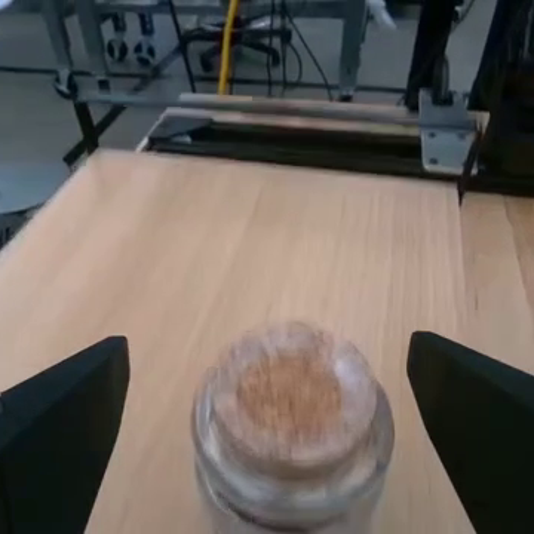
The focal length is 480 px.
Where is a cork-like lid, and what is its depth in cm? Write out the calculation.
Position in the image: (292, 390)
Edge pixels: (212, 399), (376, 399)
Apparent size = 376 - 212 = 164 px
Real size ≈ 2.9 cm
Distance from the camera = focal length * real size / apparent size = 480 * 2.9 / 164 = 8.5 cm
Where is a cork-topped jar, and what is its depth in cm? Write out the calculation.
Position in the image: (292, 422)
Edge pixels: (193, 427), (392, 427)
Apparent size = 392 - 193 = 199 px
Real size ≈ 3.7 cm
Distance from the camera = focal length * real size / apparent size = 480 * 3.7 / 199 = 8.9 cm
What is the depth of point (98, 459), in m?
0.087
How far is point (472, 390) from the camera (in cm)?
8.3
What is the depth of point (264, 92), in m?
2.395
